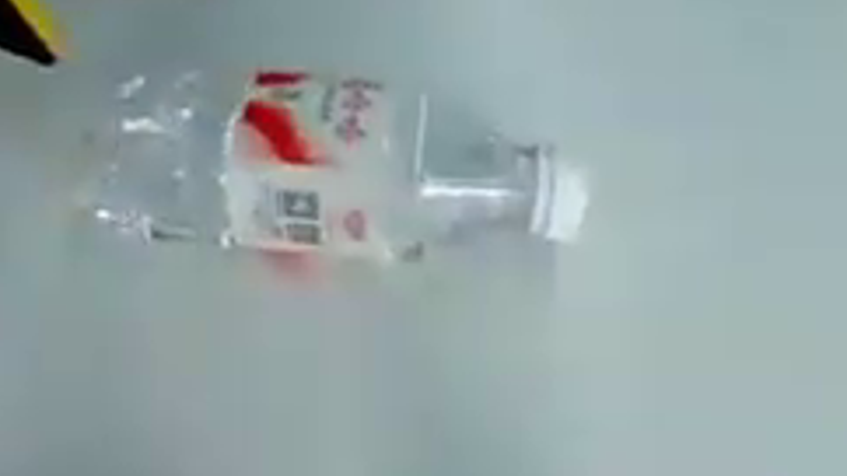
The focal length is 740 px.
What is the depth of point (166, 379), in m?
0.23
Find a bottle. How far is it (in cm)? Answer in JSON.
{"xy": [295, 162], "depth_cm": 21.3}
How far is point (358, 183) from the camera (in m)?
0.22
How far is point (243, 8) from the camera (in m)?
0.32
